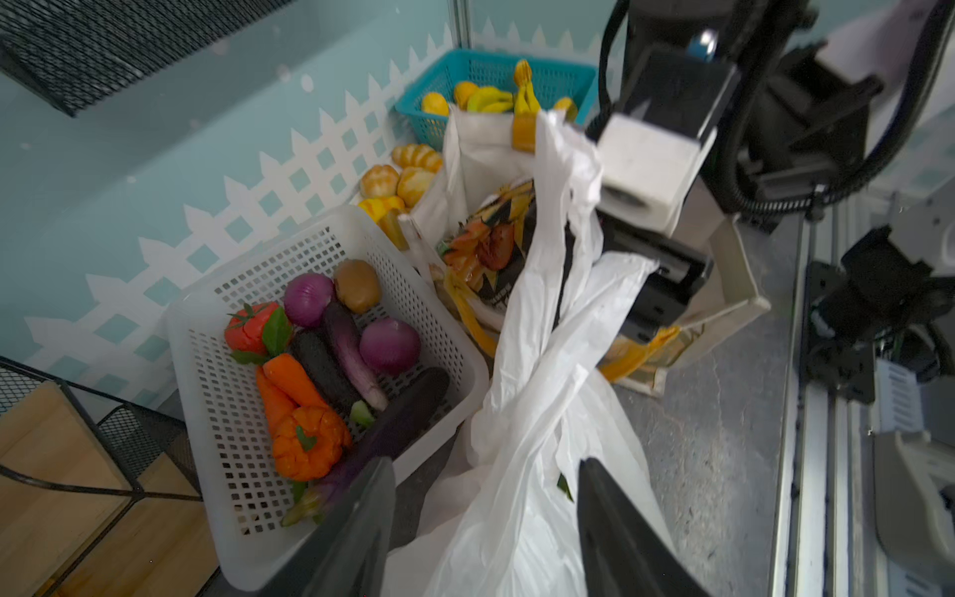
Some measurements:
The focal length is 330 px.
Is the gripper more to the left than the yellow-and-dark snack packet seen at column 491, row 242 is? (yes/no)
yes
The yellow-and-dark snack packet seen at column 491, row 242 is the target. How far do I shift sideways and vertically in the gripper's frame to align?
12 millimetres to the right; 26 millimetres down
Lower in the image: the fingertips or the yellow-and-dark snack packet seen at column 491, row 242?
the fingertips
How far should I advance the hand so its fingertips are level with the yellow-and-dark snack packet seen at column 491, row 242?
roughly 263 millimetres
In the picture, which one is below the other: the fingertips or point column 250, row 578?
point column 250, row 578
